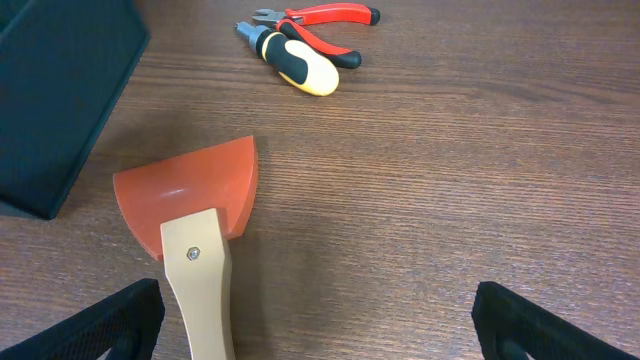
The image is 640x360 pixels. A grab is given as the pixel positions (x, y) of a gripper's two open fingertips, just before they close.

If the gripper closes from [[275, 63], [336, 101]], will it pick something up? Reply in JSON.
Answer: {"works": false, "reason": "finger_hits_object"}

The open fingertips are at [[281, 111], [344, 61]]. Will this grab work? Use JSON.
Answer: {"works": true}

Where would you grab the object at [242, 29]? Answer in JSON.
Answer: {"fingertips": [[268, 100], [328, 54]]}

